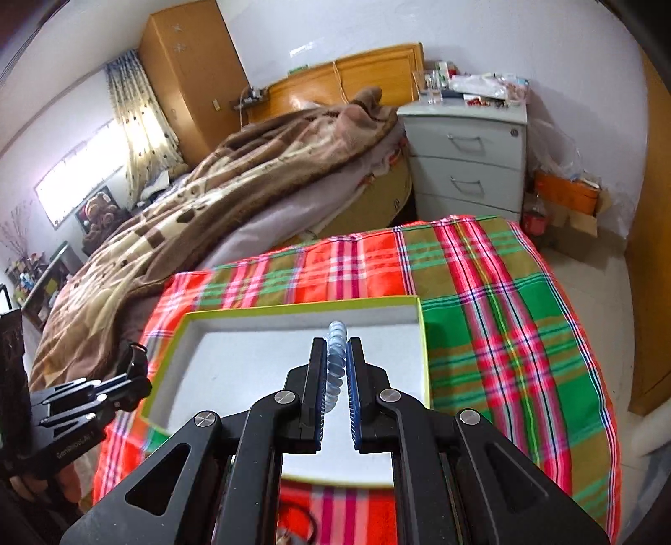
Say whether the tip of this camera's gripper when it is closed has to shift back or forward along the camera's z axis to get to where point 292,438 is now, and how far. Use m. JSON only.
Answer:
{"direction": "back", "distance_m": 0.068}

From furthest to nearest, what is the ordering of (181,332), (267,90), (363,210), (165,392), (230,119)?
(230,119) → (267,90) → (363,210) → (181,332) → (165,392)

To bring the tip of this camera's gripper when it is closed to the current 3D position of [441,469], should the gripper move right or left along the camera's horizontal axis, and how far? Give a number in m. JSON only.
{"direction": "right", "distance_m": 0.023}

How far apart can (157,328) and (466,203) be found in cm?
87.7

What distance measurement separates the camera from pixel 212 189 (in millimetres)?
920

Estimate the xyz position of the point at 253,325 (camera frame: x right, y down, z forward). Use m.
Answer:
(-0.089, 0.049, 0.277)

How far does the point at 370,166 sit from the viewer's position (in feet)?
2.330

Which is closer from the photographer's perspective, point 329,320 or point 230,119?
point 329,320

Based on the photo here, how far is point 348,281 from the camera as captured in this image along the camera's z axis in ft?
0.952

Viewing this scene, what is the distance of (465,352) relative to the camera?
0.643ft

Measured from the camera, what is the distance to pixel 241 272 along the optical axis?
371 mm

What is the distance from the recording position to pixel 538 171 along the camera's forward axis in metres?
0.653

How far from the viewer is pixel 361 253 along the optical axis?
316mm

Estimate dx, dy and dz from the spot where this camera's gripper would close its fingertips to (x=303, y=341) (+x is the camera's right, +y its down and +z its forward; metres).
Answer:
(-0.031, 0.023, 0.123)

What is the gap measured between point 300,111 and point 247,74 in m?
1.033

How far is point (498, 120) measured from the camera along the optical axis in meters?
0.482

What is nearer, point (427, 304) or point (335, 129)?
point (427, 304)

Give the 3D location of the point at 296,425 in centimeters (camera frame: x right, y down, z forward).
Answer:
(-1.1, 4.2, 6.6)

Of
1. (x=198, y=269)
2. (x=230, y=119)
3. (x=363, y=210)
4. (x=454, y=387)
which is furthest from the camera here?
(x=230, y=119)

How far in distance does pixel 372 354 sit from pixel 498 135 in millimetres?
687

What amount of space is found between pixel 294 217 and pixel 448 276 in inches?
16.20

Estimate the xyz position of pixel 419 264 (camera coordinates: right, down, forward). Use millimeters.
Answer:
(96, -19, 279)

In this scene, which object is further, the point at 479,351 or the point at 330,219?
the point at 330,219

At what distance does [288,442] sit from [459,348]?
0.610 feet

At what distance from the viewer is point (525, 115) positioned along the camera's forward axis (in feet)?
1.417

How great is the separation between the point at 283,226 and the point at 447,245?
1.274 feet

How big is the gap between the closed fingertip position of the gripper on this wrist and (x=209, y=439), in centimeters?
8.4
